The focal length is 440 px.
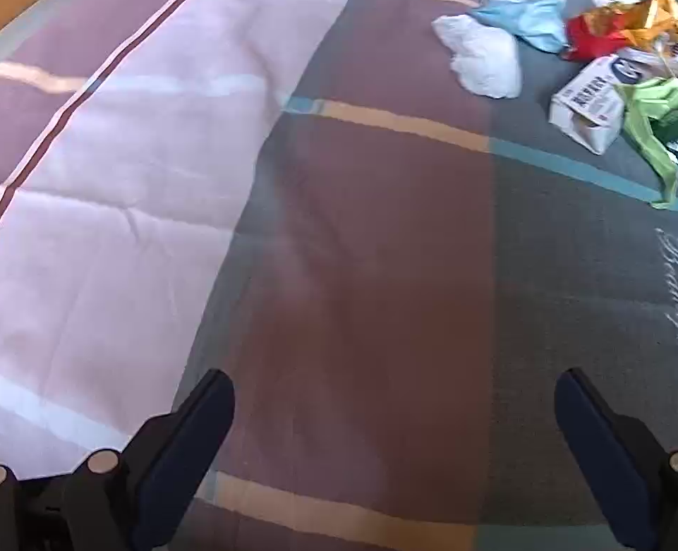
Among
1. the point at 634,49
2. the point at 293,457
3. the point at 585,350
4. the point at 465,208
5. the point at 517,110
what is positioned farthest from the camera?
the point at 634,49

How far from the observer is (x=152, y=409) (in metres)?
0.153

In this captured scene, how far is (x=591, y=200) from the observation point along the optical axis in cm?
21.7

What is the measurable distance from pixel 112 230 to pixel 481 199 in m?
0.186

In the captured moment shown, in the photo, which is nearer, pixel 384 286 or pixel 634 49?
pixel 384 286

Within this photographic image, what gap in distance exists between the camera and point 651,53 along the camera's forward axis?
289 millimetres

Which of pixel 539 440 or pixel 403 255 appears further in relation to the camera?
pixel 403 255

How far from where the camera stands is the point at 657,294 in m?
0.187

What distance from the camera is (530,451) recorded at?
15.0 cm

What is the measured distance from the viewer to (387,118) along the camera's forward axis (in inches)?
9.38

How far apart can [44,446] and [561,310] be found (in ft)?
0.785

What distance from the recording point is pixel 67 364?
158 mm

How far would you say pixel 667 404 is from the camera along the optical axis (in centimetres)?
15.7

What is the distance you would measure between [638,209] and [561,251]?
7.7cm

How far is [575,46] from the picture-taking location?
0.894ft

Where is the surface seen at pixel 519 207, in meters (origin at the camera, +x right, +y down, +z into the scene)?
(0.094, -0.036, 0.211)

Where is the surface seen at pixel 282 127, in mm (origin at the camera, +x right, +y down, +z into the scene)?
(-33, -81, 229)

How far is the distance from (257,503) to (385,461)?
50mm

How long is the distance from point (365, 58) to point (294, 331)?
20.0 centimetres

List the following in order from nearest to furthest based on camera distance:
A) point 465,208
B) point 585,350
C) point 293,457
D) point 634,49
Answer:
point 293,457 → point 585,350 → point 465,208 → point 634,49

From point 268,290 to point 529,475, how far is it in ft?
0.429

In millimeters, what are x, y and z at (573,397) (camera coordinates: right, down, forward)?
(58, 32, 95)

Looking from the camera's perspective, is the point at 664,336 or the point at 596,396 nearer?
the point at 596,396
